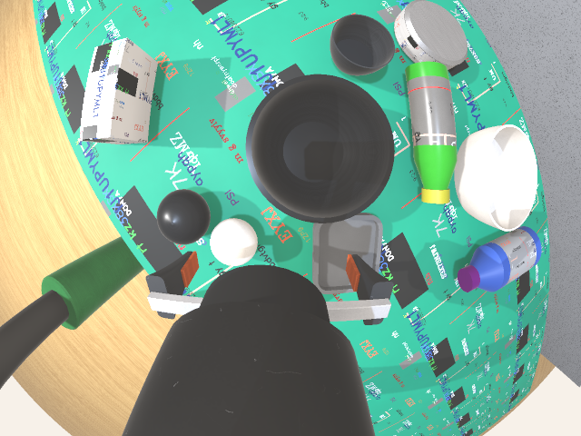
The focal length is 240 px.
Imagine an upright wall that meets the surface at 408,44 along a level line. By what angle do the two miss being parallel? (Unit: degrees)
0°
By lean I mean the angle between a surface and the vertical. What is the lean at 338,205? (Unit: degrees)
17°
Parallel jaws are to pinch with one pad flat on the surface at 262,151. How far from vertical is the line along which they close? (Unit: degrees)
65°
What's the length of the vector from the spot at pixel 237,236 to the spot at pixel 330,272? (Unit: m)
0.105 m
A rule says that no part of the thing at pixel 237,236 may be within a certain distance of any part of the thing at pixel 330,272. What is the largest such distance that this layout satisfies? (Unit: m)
0.053 m
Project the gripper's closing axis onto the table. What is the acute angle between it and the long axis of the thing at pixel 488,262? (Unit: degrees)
14°
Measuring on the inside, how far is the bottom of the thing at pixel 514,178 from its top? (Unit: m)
0.050 m
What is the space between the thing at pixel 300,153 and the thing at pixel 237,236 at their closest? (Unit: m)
0.035 m
